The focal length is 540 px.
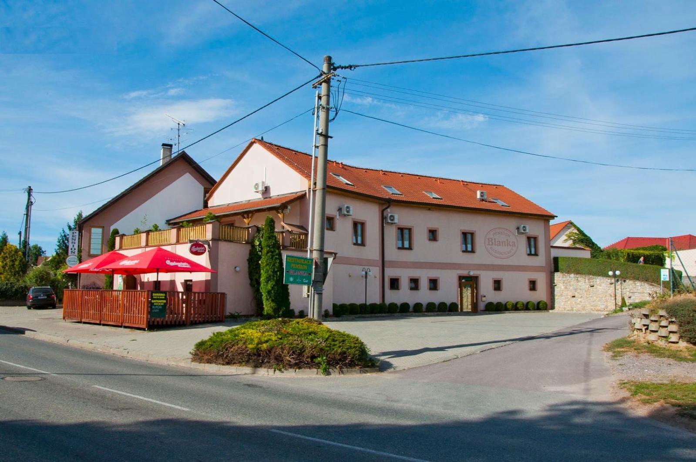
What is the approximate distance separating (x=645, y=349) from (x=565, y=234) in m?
45.1

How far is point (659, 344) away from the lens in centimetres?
1394

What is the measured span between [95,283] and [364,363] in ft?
89.7

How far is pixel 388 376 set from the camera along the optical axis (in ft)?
39.0

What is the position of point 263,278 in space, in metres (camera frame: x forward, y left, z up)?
(22.97, 3.56, -2.00)

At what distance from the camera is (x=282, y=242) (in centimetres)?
2425

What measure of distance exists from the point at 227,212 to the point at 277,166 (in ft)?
11.7

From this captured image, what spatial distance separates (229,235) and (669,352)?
55.8 ft

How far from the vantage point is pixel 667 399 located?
29.2 feet

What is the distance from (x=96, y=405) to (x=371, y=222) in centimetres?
2291

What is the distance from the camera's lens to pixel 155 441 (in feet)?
19.9

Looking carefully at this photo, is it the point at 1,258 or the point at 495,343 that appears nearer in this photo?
the point at 495,343

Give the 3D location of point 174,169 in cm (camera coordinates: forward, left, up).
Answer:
(3744, 1196, 428)

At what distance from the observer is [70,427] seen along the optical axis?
21.7 feet

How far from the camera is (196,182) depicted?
38.4 meters

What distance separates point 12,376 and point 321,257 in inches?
276

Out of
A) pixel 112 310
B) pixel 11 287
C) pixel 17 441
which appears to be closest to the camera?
pixel 17 441

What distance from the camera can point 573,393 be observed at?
9.99 meters

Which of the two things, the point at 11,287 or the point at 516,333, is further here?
the point at 11,287

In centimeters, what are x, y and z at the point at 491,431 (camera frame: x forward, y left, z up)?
(723, -191, -268)

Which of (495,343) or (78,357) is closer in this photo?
(78,357)

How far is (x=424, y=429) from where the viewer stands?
725 cm

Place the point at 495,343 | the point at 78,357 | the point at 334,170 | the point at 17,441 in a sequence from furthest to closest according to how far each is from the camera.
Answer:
the point at 334,170 > the point at 495,343 > the point at 78,357 > the point at 17,441
